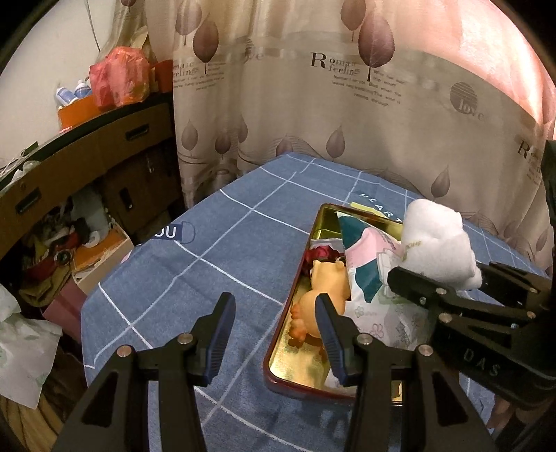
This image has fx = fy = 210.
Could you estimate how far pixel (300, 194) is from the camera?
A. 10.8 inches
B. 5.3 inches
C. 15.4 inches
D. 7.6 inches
C
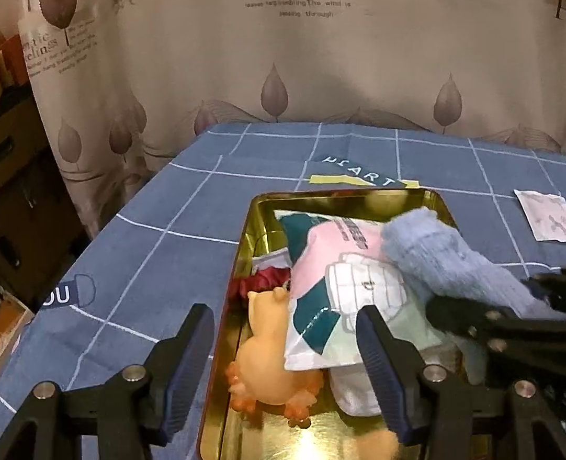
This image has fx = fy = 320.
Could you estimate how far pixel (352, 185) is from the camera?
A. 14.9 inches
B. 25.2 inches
A
